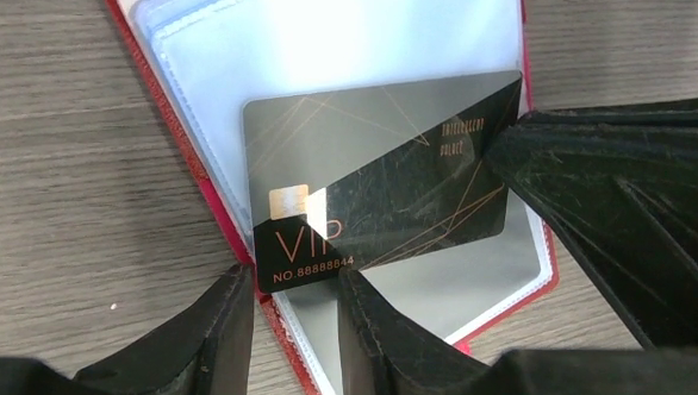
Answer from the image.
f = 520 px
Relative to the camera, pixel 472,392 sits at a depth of 42 mm.
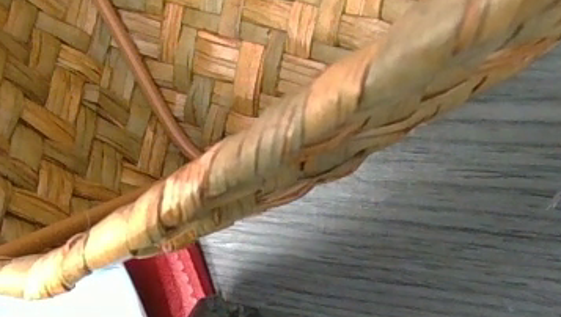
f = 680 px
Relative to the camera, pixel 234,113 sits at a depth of 134 mm.
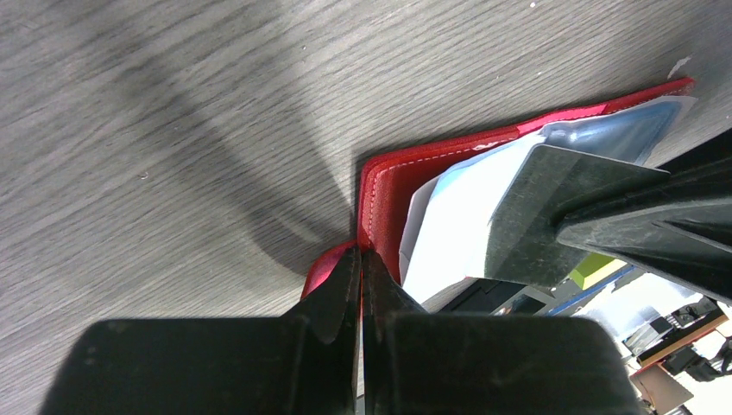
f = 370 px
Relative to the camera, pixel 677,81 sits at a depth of 160 mm.
